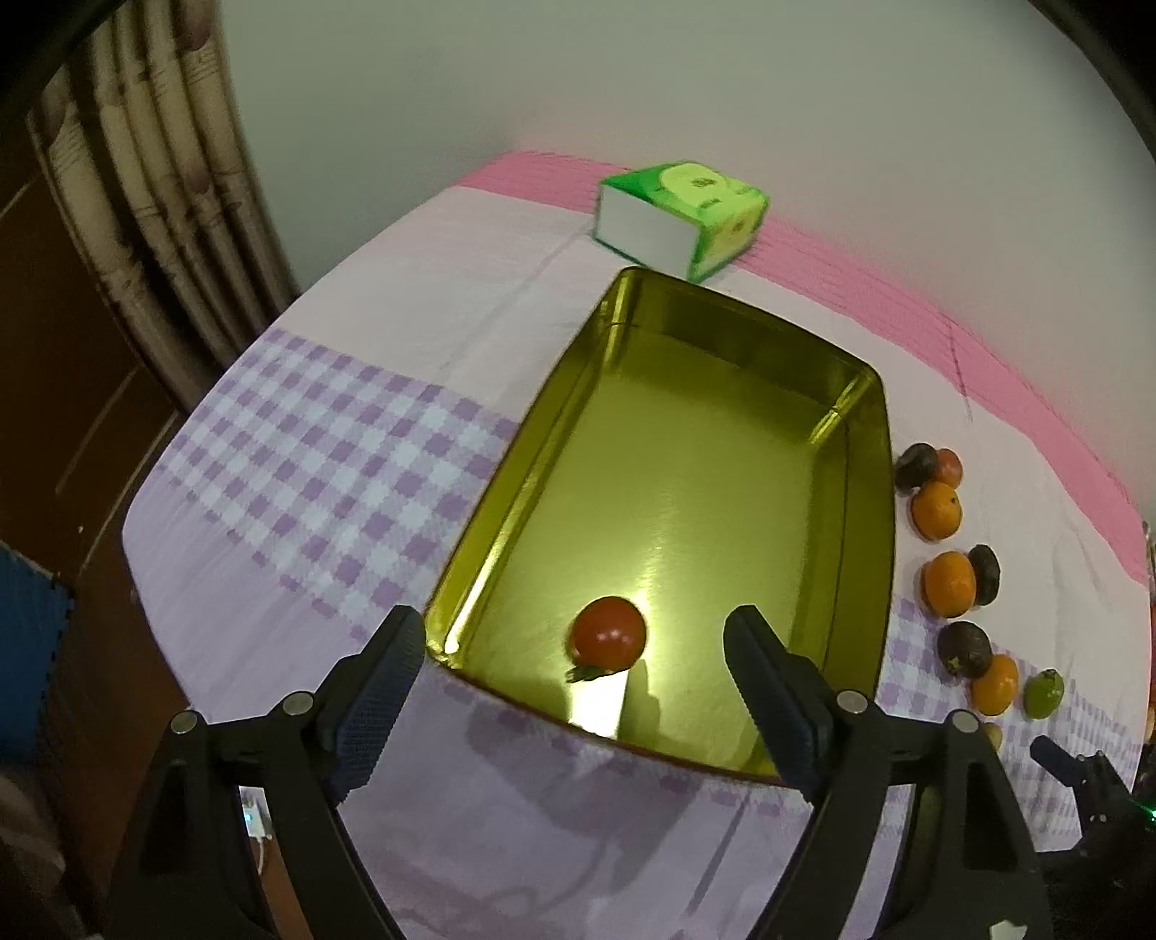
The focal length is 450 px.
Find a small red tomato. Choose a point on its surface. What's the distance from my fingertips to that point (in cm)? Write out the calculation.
Where the fingertips would meet: at (574, 608), depth ≈ 13.1 cm
Small red tomato: at (607, 634), depth ≈ 16.4 cm
Ahead = object depth - fingertip depth = 16.4 - 13.1 = 3.3 cm
Right of the fingertips ≈ 1.3 cm
Down from the fingertips ≈ 2.0 cm
Straight-line distance = √(ahead² + right² + down²) = √(3.3² + 1.3² + 2.0²) = 4.1 cm
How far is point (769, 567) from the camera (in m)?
0.209
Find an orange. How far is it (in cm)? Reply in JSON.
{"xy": [937, 513], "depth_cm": 21.0}
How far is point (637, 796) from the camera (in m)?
0.156
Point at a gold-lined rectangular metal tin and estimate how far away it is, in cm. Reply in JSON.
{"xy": [700, 458], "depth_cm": 23.5}
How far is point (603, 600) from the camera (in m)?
0.174
